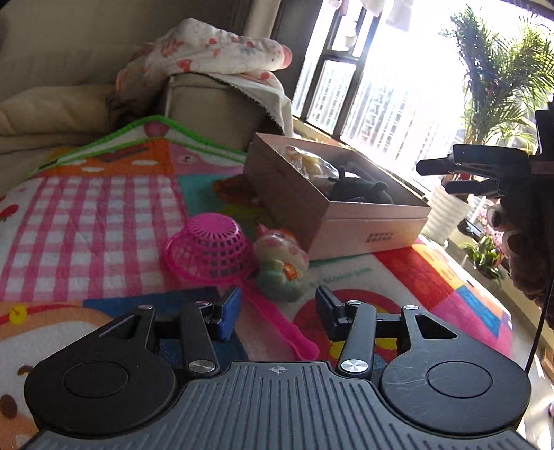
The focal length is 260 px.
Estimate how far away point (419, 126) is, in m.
2.05
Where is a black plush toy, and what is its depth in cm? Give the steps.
Location: (355, 189)
Edge pixels: (334, 183), (388, 186)
Size in the image = sqrt((388 - 334)^2 + (186 - 183)^2) = 54 px
Physical size ≈ 6.6 cm
Distance from the camera = focal length * physical size / size in the image = 260 * 6.6 / 54 = 31.8 cm
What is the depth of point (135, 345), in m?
0.06
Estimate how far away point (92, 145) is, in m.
0.33
